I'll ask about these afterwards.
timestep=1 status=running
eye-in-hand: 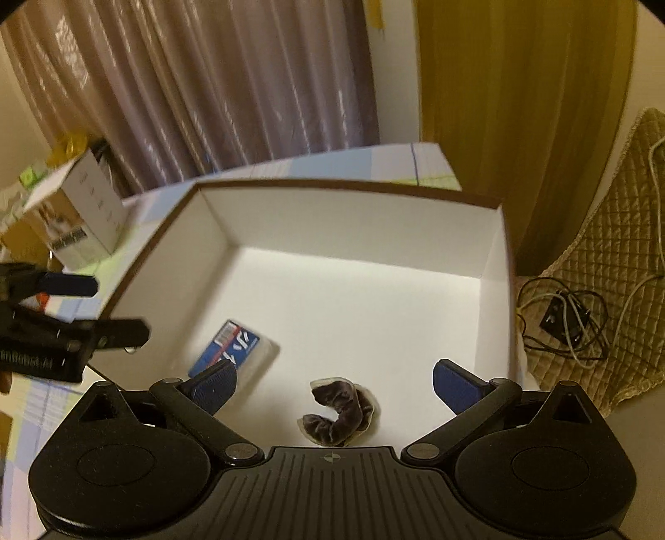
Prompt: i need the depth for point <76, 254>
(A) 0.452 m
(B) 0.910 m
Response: (A)

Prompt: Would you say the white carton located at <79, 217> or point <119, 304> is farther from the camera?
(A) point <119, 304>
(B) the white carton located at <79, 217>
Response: (B)

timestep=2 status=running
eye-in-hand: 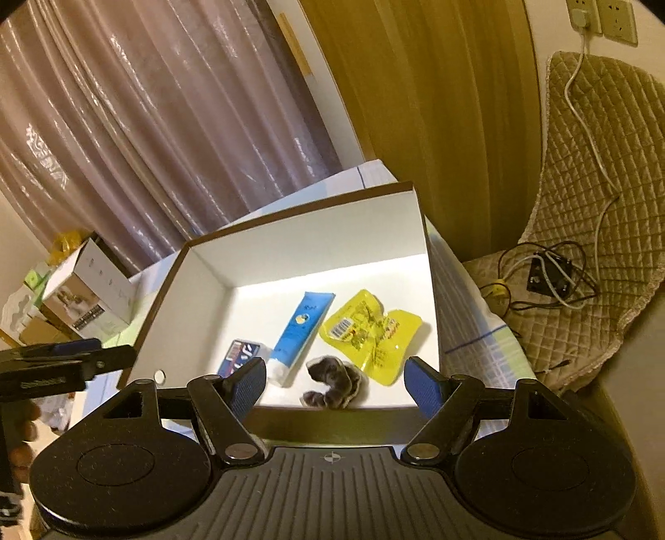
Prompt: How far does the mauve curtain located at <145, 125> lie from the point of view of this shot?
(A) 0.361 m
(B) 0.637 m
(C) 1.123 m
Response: (C)

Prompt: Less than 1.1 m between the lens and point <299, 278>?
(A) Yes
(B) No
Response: (A)

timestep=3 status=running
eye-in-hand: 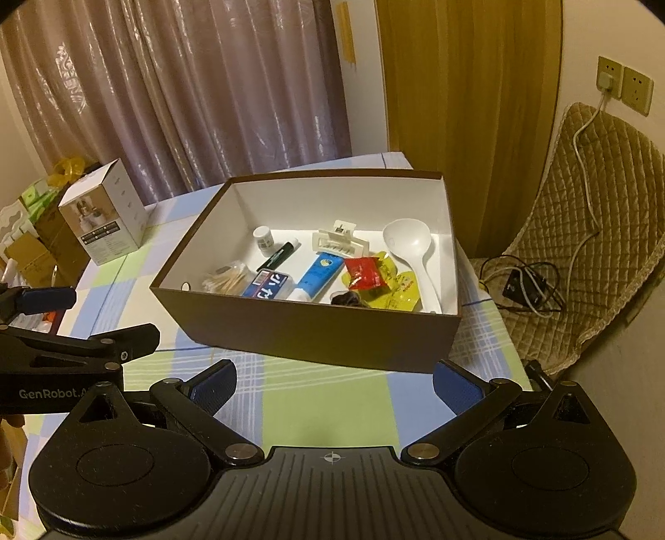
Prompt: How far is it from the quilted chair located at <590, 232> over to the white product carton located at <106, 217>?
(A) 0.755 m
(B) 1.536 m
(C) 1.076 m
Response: (C)

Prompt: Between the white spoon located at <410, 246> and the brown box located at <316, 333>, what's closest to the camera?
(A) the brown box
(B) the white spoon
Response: (A)

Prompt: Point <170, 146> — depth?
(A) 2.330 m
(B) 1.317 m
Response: (B)

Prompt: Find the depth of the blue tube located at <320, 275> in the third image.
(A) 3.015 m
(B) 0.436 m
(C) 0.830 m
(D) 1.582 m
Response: (B)

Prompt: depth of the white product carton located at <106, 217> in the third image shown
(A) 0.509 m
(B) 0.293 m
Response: (A)

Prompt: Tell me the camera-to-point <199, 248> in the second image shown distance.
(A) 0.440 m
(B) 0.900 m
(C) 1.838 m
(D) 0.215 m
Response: (A)

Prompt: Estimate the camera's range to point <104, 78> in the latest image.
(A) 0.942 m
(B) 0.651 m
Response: (A)

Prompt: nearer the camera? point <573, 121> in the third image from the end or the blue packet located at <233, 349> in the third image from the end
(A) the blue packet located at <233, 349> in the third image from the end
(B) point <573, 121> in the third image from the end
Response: (A)

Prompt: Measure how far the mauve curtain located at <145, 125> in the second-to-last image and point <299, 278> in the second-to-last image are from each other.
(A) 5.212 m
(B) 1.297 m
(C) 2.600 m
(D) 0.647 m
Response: (B)

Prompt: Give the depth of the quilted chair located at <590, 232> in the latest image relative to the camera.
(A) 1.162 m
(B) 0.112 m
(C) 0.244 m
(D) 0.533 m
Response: (D)

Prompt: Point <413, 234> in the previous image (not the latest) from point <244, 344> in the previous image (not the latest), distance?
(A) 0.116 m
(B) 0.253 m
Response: (B)

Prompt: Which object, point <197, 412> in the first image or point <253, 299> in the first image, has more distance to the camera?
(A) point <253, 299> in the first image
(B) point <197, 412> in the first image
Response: (A)

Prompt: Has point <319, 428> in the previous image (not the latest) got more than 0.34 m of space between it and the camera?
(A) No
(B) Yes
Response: (A)

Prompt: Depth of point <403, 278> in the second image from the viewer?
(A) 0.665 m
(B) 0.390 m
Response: (B)

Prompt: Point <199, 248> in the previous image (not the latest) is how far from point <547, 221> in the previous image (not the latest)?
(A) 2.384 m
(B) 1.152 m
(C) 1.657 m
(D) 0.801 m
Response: (D)

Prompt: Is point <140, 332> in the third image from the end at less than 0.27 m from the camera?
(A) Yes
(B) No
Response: (A)

